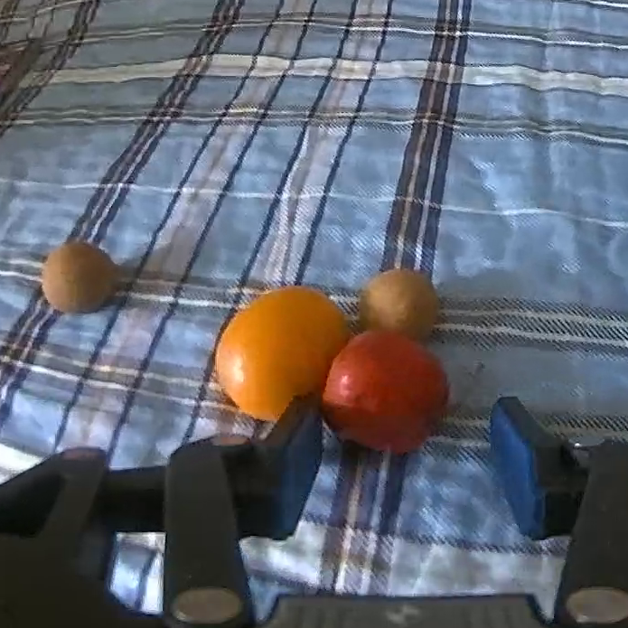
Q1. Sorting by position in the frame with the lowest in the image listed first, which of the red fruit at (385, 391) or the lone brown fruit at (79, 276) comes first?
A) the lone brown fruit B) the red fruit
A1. B)

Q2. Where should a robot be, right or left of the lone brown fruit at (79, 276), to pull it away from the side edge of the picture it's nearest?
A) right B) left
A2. A)

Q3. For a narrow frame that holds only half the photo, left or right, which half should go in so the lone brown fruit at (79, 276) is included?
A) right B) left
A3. B)

